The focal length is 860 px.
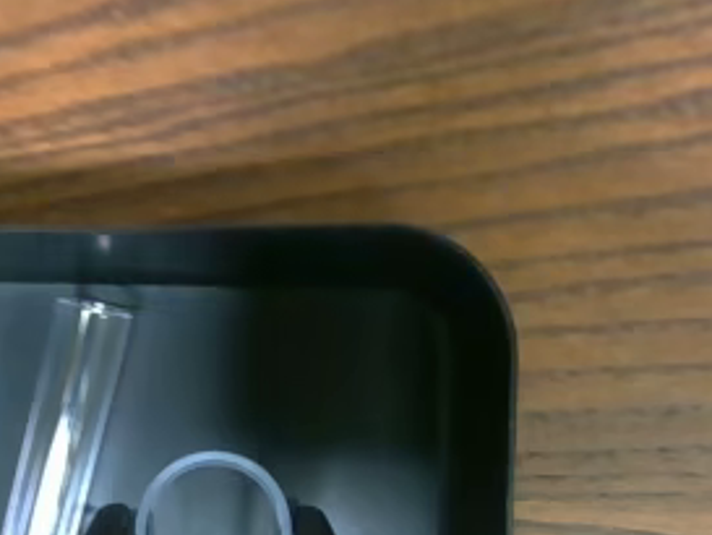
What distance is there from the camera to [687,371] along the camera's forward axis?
0.192 meters

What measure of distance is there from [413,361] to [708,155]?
7.5 cm

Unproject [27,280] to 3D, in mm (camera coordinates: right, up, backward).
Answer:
(-79, -3, -197)

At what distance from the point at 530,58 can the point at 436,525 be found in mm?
105

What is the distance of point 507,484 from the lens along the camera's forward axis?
0.543 ft

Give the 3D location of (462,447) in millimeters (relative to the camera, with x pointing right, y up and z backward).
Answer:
(22, -39, -188)

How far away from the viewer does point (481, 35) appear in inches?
7.87

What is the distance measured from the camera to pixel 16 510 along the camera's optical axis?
194mm

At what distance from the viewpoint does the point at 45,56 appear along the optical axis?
205 millimetres

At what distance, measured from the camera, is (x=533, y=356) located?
193mm

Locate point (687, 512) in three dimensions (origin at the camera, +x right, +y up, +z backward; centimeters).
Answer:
(6.8, -5.1, -18.9)

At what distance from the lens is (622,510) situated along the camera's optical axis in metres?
0.190

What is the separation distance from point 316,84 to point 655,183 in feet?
0.251

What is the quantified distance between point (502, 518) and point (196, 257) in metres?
0.080

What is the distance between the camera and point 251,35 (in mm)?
203

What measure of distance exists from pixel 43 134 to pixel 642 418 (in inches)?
5.98

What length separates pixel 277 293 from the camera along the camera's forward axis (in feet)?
0.640

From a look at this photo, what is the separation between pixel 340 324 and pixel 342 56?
0.062 meters
